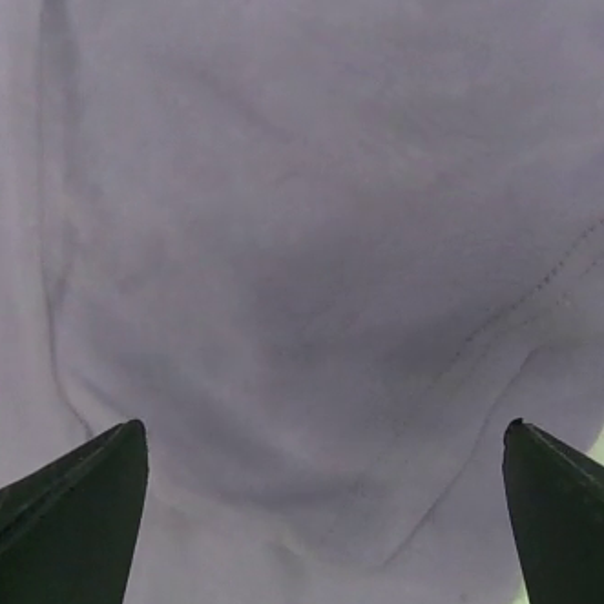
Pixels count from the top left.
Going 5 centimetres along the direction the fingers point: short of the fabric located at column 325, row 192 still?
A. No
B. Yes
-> B.
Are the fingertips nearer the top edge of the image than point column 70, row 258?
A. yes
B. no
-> B.
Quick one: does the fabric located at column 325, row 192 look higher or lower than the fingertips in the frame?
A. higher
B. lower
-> A.
